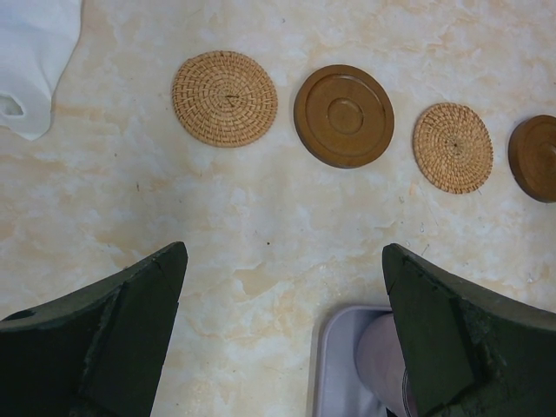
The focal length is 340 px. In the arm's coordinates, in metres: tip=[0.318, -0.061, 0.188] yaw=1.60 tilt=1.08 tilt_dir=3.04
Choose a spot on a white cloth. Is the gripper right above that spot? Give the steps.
White cloth: pixel (39, 29)
Spot straight below the gripper: (242, 264)
Gap right in the image ≈ -0.177 m
Gap up in the image ≈ 0.191 m
Image right, in the arm's axes = (cos(yaw), sin(yaw)) = (cos(1.60), sin(1.60)) = (-0.029, 1.000)
Image up, in the arm's axes = (-sin(yaw), cos(yaw)) = (-1.000, -0.029)
Move = gap right × image right + gap up × image up = -0.177 × (-0.029, 1.000) + 0.191 × (-1.000, -0.029) = (-0.186, -0.183) m
New position = tip + move = (0.318, -0.061) + (-0.186, -0.183) = (0.132, -0.244) m
Distance to move = √((-0.186)² + (-0.183)²) = 0.261 m
Lined up (within 0.02 m)? 0.261 ≥ 0.02, so no
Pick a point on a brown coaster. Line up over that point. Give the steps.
Brown coaster: pixel (342, 109)
Spot straight below the gripper: (242, 264)
Gap right in the image ≈ 0.099 m
Gap up in the image ≈ 0.159 m
Image right, in the arm's axes = (cos(yaw), sin(yaw)) = (cos(1.60), sin(1.60)) = (-0.029, 1.000)
Image up, in the arm's axes = (-sin(yaw), cos(yaw)) = (-1.000, -0.029)
Move = gap right × image right + gap up × image up = 0.099 × (-0.029, 1.000) + 0.159 × (-1.000, -0.029) = (-0.162, 0.094) m
New position = tip + move = (0.318, -0.061) + (-0.162, 0.094) = (0.156, 0.033) m
Distance to move = √((-0.162)² + 0.094²) = 0.187 m
Lined up before the move (within 0.02 m)? 0.187 ≥ 0.02, so no
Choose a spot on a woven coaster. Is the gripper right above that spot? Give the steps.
Woven coaster: pixel (224, 99)
Spot straight below the gripper: (242, 264)
Gap right in the image ≈ -0.022 m
Gap up in the image ≈ 0.155 m
Image right, in the arm's axes = (cos(yaw), sin(yaw)) = (cos(1.60), sin(1.60)) = (-0.029, 1.000)
Image up, in the arm's axes = (-sin(yaw), cos(yaw)) = (-1.000, -0.029)
Move = gap right × image right + gap up × image up = -0.022 × (-0.029, 1.000) + 0.155 × (-1.000, -0.029) = (-0.154, -0.026) m
New position = tip + move = (0.318, -0.061) + (-0.154, -0.026) = (0.164, -0.087) m
Distance to move = √((-0.154)² + (-0.026)²) = 0.156 m
Lined up (within 0.02 m)? 0.156 ≥ 0.02, so no
